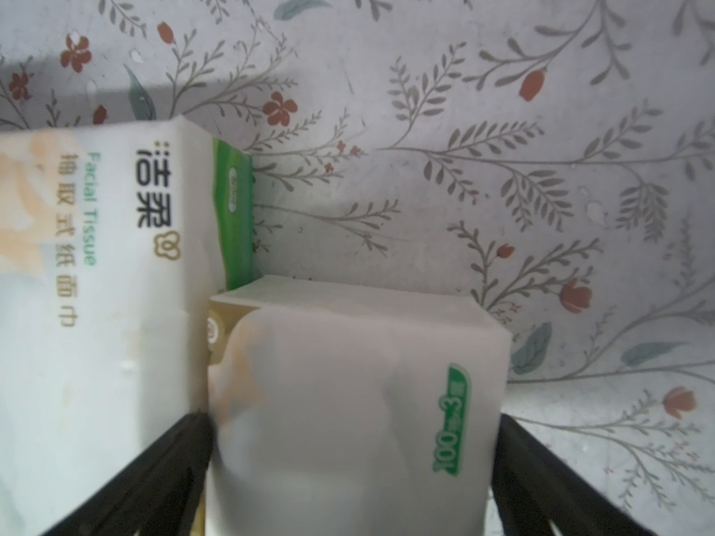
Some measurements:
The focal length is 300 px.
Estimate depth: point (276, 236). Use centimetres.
Maybe 13.8 cm.

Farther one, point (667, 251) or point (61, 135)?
My answer is point (667, 251).

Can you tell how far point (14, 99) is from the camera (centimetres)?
Maybe 14.4 cm.

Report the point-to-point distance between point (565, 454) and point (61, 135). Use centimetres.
Somewhere around 21.7 cm.

